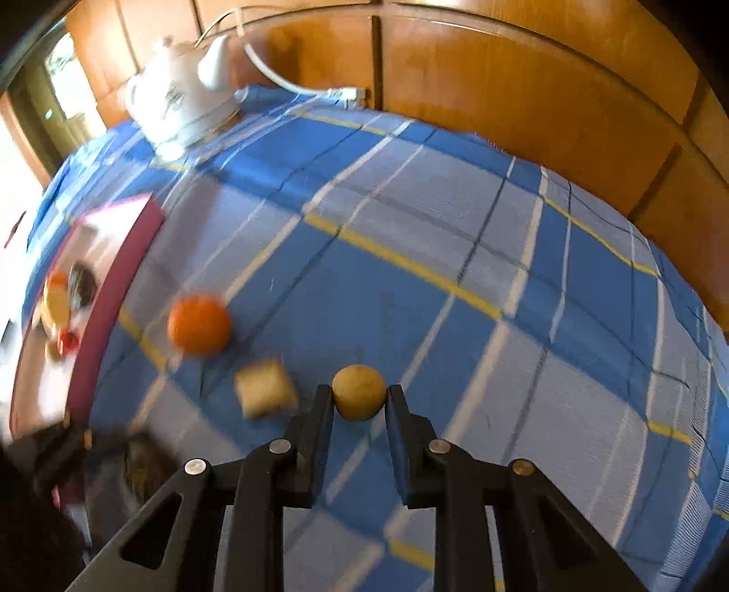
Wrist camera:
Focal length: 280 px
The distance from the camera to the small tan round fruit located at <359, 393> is 109 mm.
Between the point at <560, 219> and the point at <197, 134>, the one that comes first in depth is the point at <560, 219>.
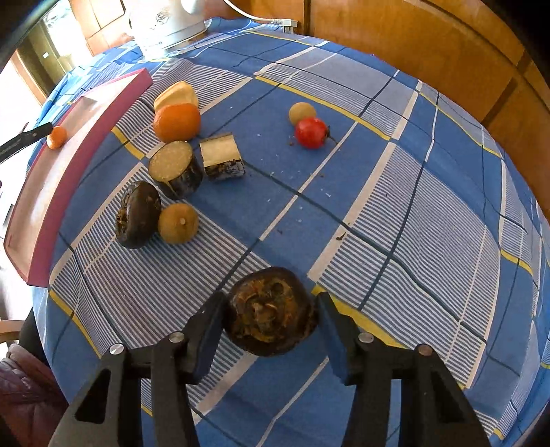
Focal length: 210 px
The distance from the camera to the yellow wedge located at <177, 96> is 157 mm.
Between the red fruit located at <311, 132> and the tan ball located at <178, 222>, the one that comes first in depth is the tan ball.
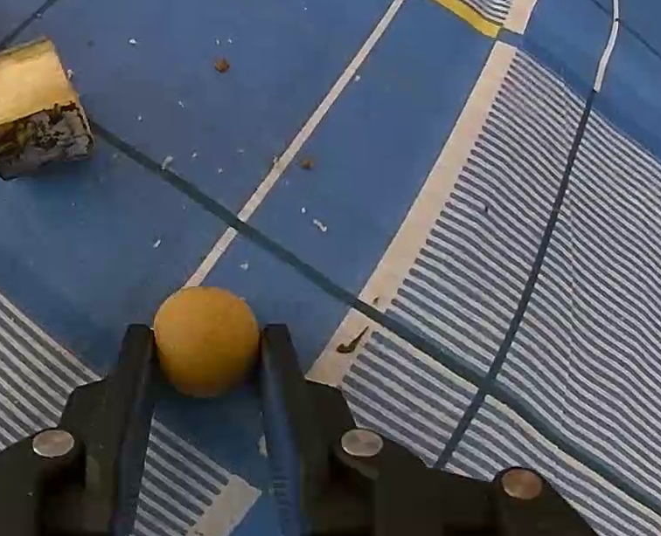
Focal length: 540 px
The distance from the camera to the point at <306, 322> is 131 mm.
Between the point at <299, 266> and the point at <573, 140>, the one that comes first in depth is the point at <299, 266>.
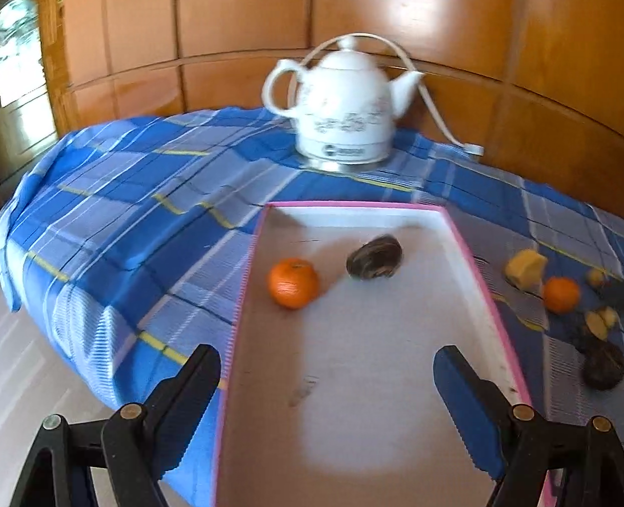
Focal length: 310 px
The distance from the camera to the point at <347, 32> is 473 mm.
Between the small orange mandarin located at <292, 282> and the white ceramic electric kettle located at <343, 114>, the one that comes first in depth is the small orange mandarin.
